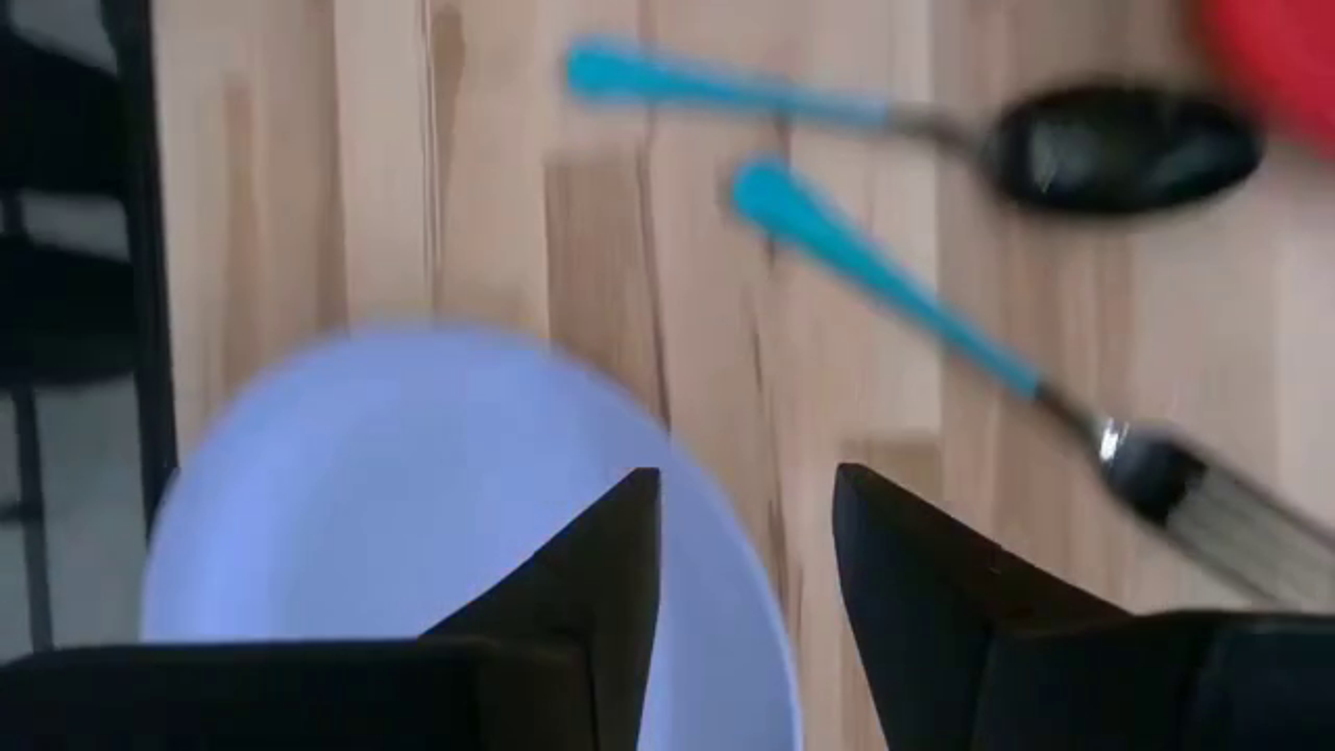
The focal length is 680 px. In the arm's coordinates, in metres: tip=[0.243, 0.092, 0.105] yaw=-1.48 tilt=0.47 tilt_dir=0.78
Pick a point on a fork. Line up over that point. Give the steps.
Fork: at (1221, 518)
Going straight down, the gripper lands at: (821, 435)
Offset right in the image ≈ 0.111 m
Offset up in the image ≈ -0.020 m
Image right, in the arm's axes = (cos(yaw), sin(yaw)) = (cos(-1.48), sin(-1.48)) = (0.091, -0.996)
Image up, in the arm's axes = (-sin(yaw), cos(yaw)) = (0.996, 0.091)
Move = offset right × image right + offset up × image up = 0.111 × (0.091, -0.996) + (-0.020) × (0.996, 0.091) = (-0.010, -0.112) m
Goal = tip + move = (0.243, 0.092) + (-0.010, -0.112) = (0.233, -0.020) m
Length of the move = √((-0.010)² + (-0.112)²) = 0.112 m
Already lined up (within 0.02 m)? 0.112 ≥ 0.02, so no
